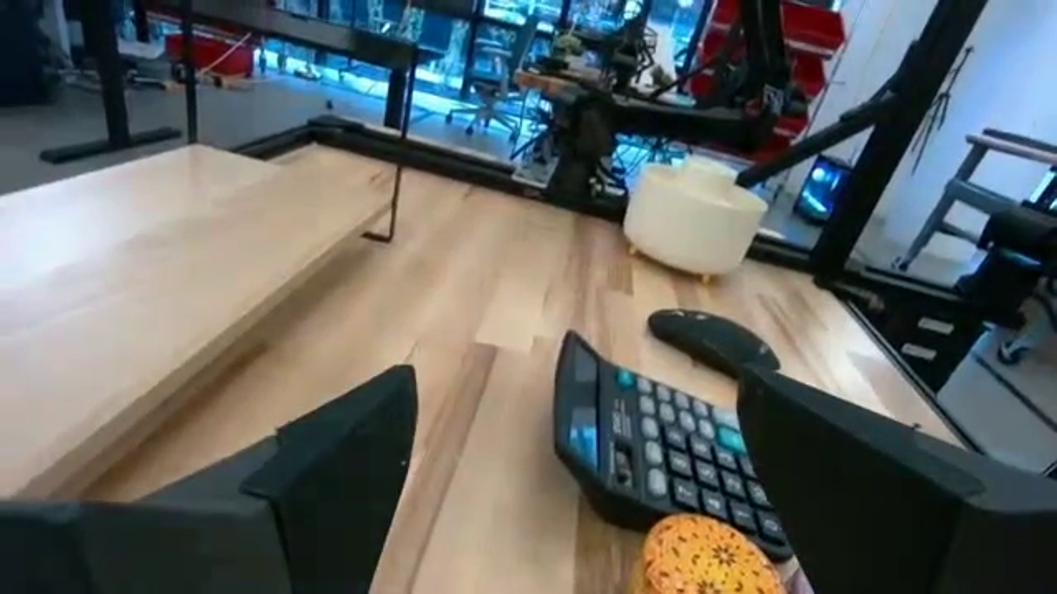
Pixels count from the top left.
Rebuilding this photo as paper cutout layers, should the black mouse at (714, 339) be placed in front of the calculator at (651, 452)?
No

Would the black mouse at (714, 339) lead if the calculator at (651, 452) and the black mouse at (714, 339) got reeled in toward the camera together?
No

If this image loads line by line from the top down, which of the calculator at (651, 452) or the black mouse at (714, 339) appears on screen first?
The black mouse

